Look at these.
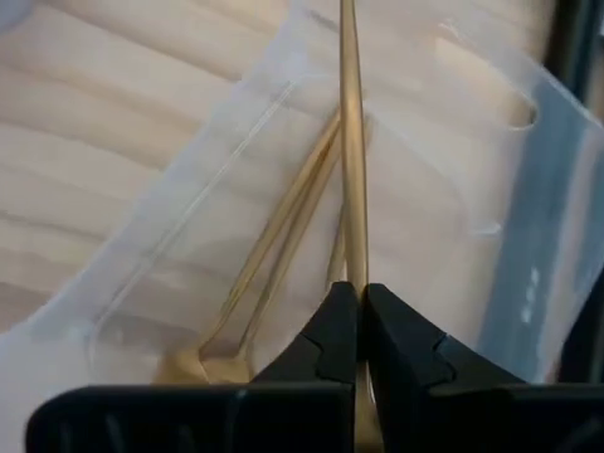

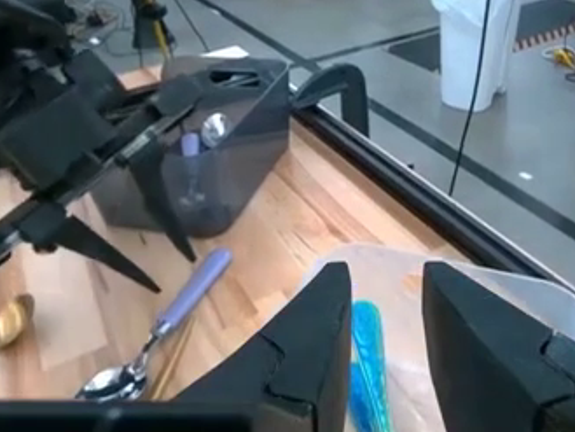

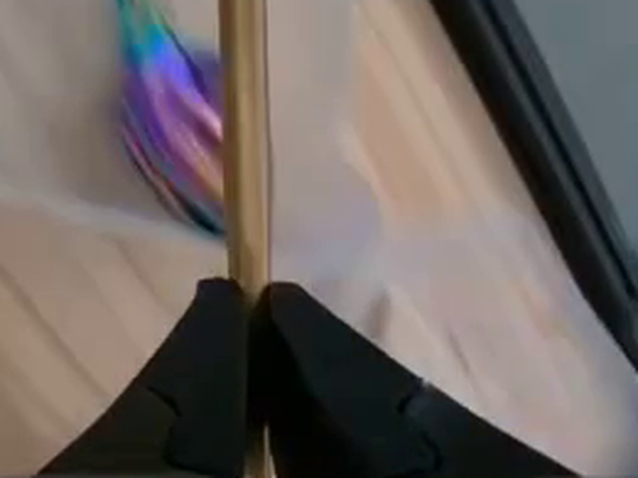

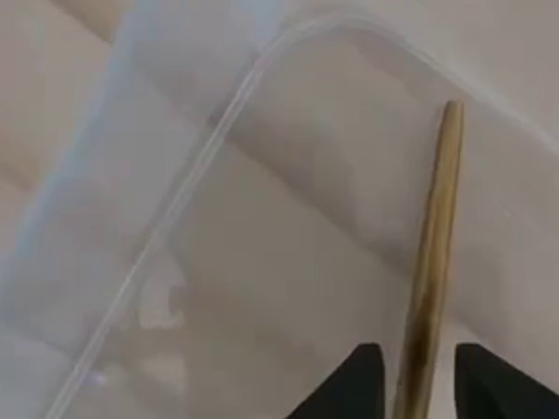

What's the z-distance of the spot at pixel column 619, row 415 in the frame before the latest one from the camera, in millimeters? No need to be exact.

447 millimetres

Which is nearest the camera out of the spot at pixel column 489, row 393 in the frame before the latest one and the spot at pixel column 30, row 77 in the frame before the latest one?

The spot at pixel column 30, row 77 in the frame before the latest one

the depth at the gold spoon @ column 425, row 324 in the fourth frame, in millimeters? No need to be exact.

122 millimetres

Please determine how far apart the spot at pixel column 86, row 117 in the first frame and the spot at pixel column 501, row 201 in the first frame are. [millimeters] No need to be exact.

215 millimetres

